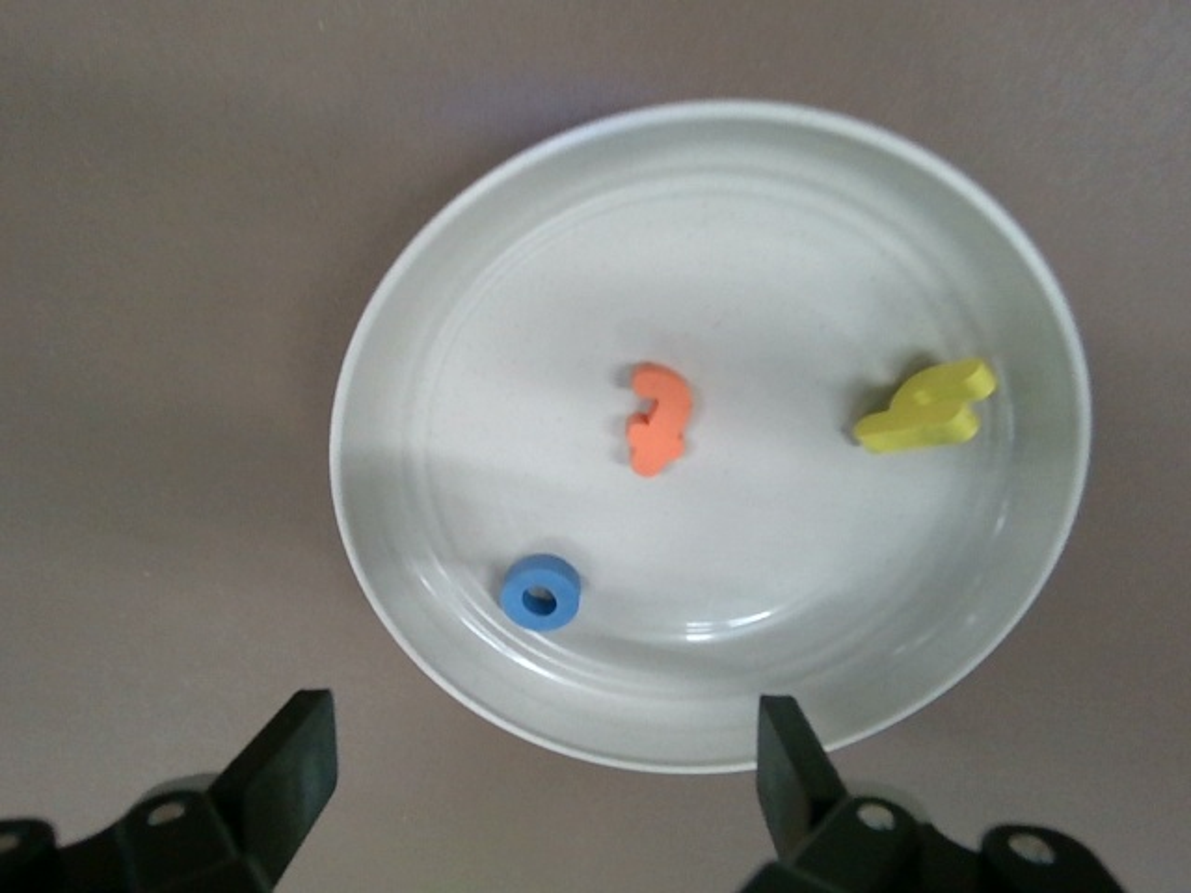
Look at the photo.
- I'm about to grab the beige plate located at (802, 279). How wide is it? Answer in cm.
- The real-world width of the beige plate located at (802, 279) is close to 19.4 centimeters.
- Need depth of the beige plate located at (802, 279) from the camera. Answer in cm.
- The picture puts the beige plate located at (802, 279) at a depth of 18.5 centimeters.
